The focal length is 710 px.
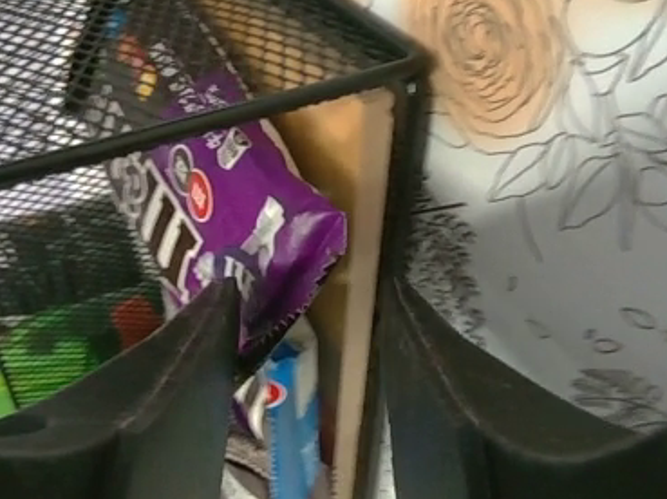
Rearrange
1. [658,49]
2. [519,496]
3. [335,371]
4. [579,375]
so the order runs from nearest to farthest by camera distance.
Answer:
[519,496] → [658,49] → [579,375] → [335,371]

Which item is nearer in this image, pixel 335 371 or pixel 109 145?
pixel 109 145

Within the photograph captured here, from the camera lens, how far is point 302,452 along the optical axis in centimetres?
18.1

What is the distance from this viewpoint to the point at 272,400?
16.6 cm

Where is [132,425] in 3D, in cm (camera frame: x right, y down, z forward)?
(-2.1, 1.8, 7.5)

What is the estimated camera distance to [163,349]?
103mm

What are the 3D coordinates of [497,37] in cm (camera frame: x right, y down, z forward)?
(2.8, -3.6, 11.9)

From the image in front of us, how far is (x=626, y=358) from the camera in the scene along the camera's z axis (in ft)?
0.393

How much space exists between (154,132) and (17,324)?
0.331m

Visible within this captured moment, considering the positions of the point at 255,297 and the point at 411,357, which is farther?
the point at 255,297

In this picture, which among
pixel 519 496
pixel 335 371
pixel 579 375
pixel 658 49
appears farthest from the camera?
pixel 335 371

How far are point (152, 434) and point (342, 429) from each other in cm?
13.2

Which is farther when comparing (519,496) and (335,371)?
(335,371)

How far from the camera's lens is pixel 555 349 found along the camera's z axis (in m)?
0.134

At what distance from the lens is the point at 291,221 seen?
13.8cm

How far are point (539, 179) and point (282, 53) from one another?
0.059 meters

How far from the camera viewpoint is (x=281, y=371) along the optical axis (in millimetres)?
163

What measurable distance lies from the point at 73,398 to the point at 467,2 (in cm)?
9.0

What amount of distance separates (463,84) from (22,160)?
0.077 m

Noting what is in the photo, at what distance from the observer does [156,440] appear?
0.250 ft

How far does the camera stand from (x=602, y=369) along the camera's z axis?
12.5cm

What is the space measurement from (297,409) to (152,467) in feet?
0.319

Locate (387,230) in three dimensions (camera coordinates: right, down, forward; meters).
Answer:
(0.012, -0.004, 0.158)
